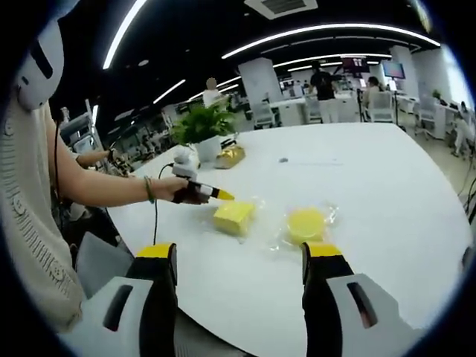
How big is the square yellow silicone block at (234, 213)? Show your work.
Physical span ≈ 8.4 cm
Endpoints: (226, 231), (240, 201)
Apparent span = sqrt((240 - 226)^2 + (231 - 201)^2) = 33 px
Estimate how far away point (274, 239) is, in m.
0.31
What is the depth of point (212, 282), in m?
0.25
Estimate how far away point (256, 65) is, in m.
4.51
